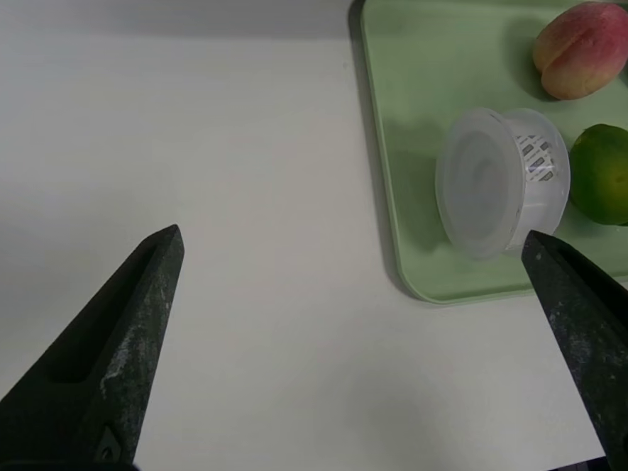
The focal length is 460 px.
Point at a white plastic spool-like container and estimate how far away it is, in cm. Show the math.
Location: (504, 157)
Edge pixels: (503, 115), (503, 252)
Apparent size = 252 - 115 = 137 px
Real size ≈ 8.6 cm
Distance from the camera = focal length · real size / apparent size = 460 · 8.6 / 137 = 28.9 cm
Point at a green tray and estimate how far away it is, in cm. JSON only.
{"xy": [448, 47], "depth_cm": 39.8}
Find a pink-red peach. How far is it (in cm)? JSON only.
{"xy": [583, 45], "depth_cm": 35.6}
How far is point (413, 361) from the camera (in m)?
0.35
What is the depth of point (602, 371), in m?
0.09
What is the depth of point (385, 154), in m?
0.35
